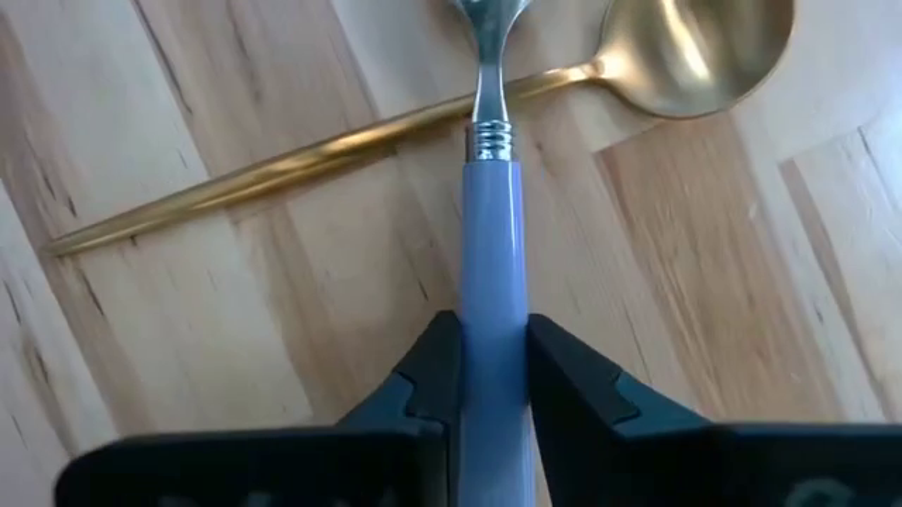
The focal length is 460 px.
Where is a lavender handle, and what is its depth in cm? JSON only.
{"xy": [496, 451], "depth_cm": 8.6}
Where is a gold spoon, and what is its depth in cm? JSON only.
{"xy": [691, 51], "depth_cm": 10.2}
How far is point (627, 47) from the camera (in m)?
0.11
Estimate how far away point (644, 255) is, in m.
0.11
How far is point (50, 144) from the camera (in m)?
0.10
